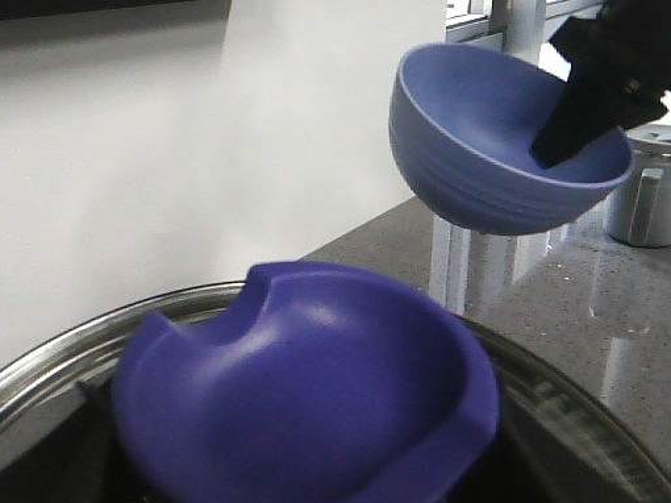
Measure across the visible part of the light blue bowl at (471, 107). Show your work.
Real span ≈ 13.4 cm
Edge pixels: (390, 117), (626, 176)
Span in the image = √((626 − 390)² + (176 − 117)²) = 243 px
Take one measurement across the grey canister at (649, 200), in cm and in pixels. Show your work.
Real span ≈ 14.1 cm
Edge pixels: (641, 245), (665, 125)
Span in the image = √((665 − 641)² + (245 − 125)²) = 122 px
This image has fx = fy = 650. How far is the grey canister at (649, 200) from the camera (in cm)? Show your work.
Distance from the camera = focal length × real span / span in the image = 650 × 14.1 / 122 = 75.1 cm
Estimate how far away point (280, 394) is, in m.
0.096
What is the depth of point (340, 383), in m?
0.098
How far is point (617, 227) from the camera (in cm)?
75.6
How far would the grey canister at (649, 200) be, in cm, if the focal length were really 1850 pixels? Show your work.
Distance from the camera = focal length × real span / span in the image = 1850 × 14.1 / 122 = 213.8 cm
